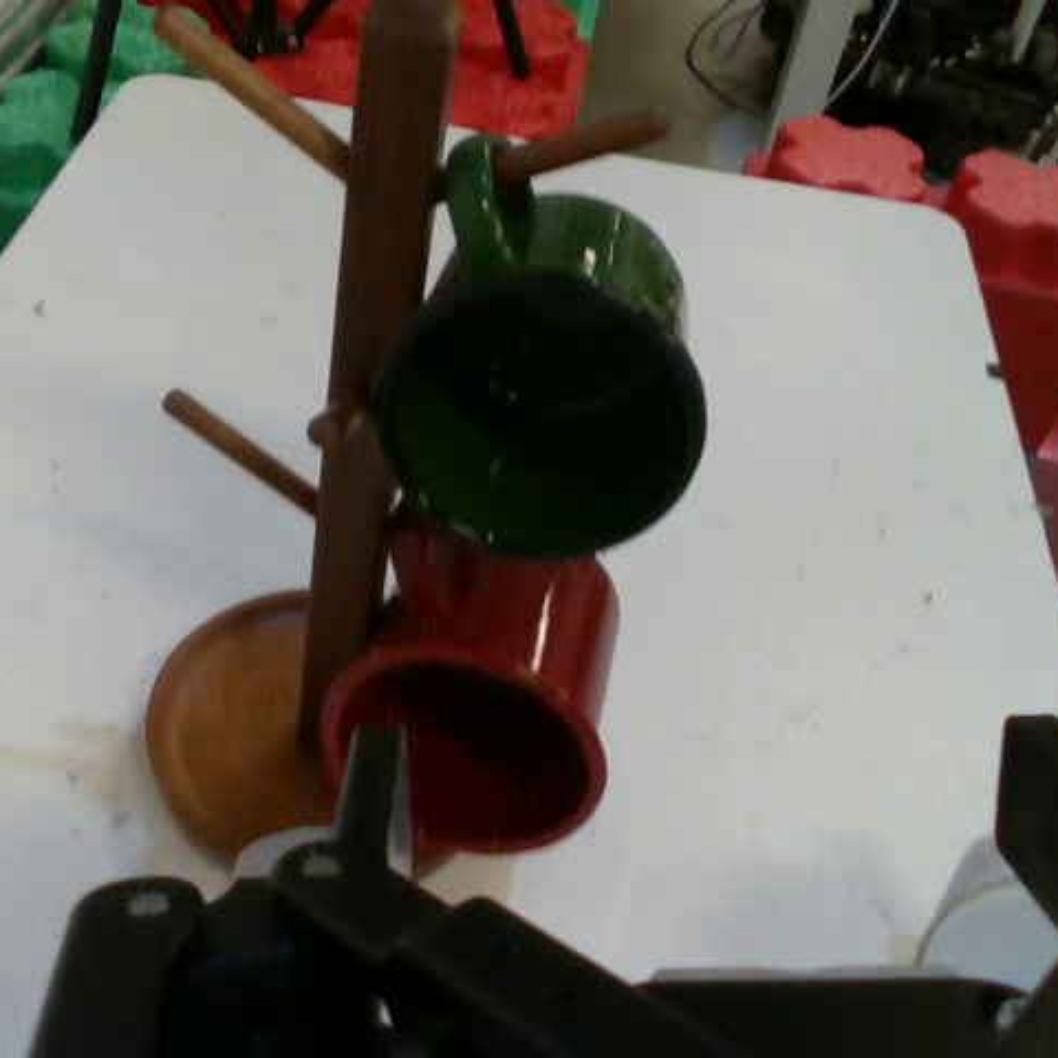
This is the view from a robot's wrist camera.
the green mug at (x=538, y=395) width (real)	8 centimetres
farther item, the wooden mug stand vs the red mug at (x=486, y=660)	the wooden mug stand
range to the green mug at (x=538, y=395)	44 centimetres
